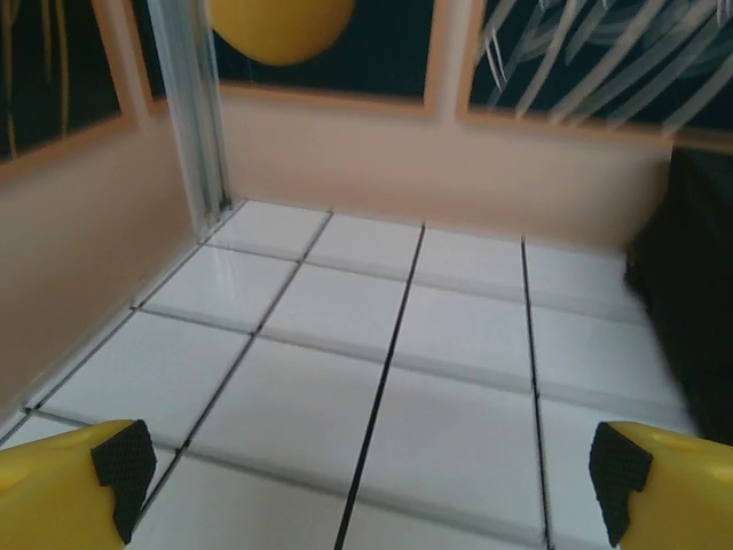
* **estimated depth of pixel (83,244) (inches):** 14.3
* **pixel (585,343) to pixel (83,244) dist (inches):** 15.9
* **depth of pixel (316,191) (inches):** 20.0
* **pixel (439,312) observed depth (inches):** 14.3
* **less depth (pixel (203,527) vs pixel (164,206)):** pixel (203,527)
